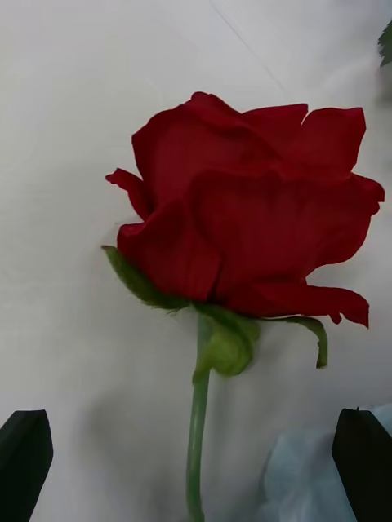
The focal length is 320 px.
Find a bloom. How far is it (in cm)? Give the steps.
Location: (245, 214)
Endpoints: (233, 310), (253, 110)
Size in the image = √((253 − 233)² + (310 − 110)²) = 201 px
Physical size ≈ 5.5 cm
Depth = focal length × physical size ÷ size in the image = 320 × 5.5 ÷ 201 = 8.8 cm
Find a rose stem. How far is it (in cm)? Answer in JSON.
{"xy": [196, 440], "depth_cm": 13.2}
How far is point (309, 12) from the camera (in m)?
0.176
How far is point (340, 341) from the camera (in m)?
0.146
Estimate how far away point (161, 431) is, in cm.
13.1
